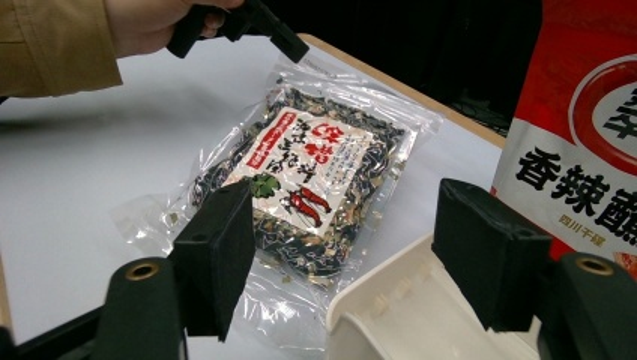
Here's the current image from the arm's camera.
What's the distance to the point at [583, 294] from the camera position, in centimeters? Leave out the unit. 5.6
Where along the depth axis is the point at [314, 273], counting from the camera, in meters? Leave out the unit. 0.244
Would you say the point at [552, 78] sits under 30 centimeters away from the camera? Yes.
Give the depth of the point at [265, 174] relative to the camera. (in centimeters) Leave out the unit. 30.6
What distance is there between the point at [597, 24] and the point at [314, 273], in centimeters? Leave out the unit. 22.9
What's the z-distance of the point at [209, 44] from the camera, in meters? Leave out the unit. 0.577
